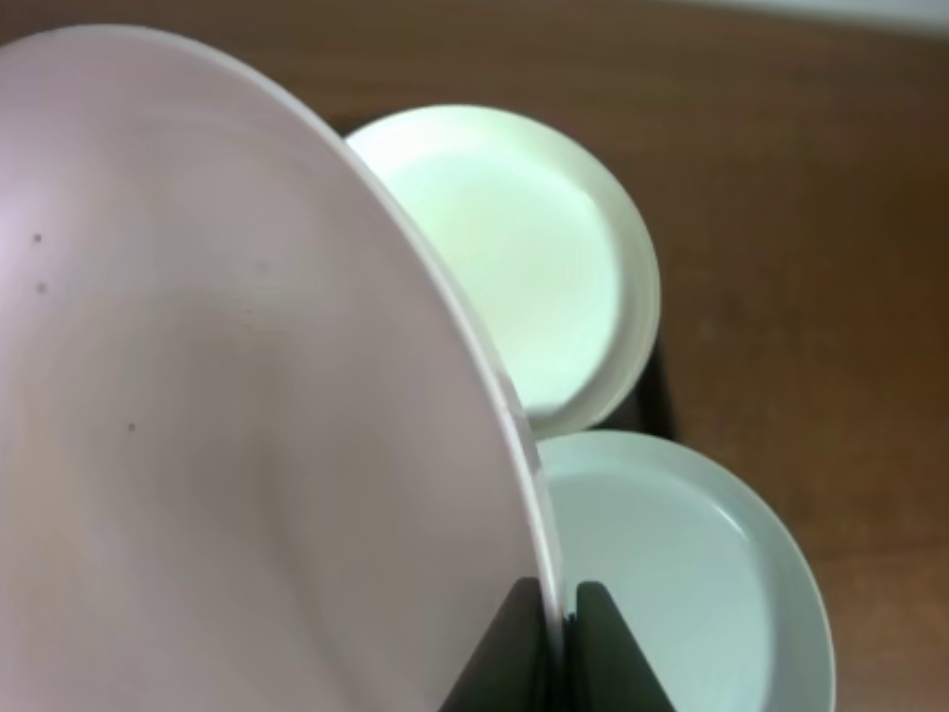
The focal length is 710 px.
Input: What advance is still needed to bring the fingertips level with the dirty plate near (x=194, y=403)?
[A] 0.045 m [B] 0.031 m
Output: [B]
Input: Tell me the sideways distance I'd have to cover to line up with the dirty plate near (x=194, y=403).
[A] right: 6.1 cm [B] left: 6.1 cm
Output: [B]
